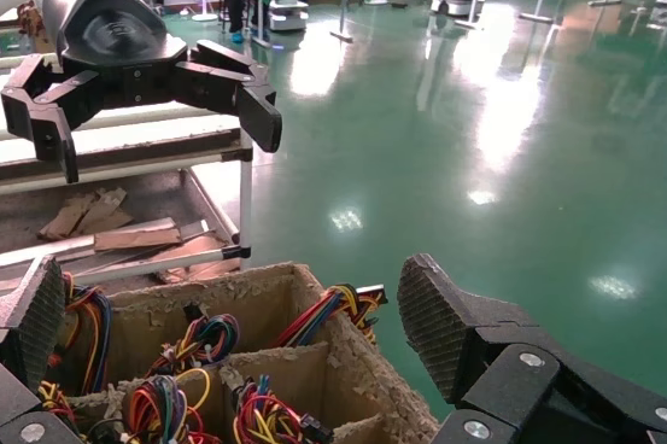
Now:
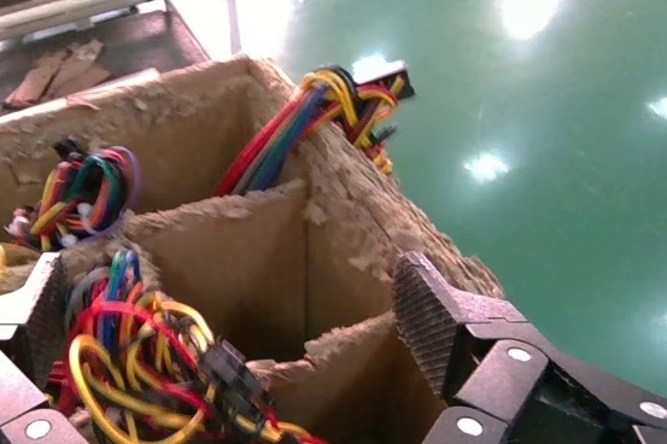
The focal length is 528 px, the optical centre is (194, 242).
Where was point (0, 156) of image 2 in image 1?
[146, 309]
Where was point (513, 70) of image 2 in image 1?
[467, 245]
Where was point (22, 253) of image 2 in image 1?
[168, 370]
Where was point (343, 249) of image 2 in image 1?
[349, 382]
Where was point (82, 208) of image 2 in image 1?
[207, 347]
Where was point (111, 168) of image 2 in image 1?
[228, 327]
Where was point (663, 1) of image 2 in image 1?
[584, 201]
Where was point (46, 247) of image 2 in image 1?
[183, 367]
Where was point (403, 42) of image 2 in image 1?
[373, 210]
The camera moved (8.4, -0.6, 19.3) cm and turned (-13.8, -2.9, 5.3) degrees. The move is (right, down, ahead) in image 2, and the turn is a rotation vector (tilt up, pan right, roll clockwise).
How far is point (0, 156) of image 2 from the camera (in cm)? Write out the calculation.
Same point in image 1: (146, 309)
Lens distortion: small
Without the rotation = (146, 309) rotated by (13.8, 2.9, -5.3) degrees = (173, 184)
Parallax in x = 173 − 0 = 173 px
Pixels from centre = 173 − 194 = -21 px
Depth = (focal length × move right − pixels from centre × move ahead) / parallax = (528 × 8.4 − (-21) × 19.3) / 173 = (4435.2 − (-405.3)) / 173 = 4840.5 / 173 = 28.0 cm
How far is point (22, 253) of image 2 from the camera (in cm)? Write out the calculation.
Same point in image 1: (168, 370)
Lens distortion: small
Without the rotation = (168, 370) rotated by (13.8, 2.9, -5.3) degrees = (201, 241)
Parallax in x = 201 − 22 = 179 px
Pixels from centre = 201 − 194 = 7 px
Depth = (focal length × move right − pixels from centre × move ahead) / parallax = (528 × 8.4 − 7 × 19.3) / 179 = (4435.2 − 135.1) / 179 = 4300.1 / 179 = 24.0 cm
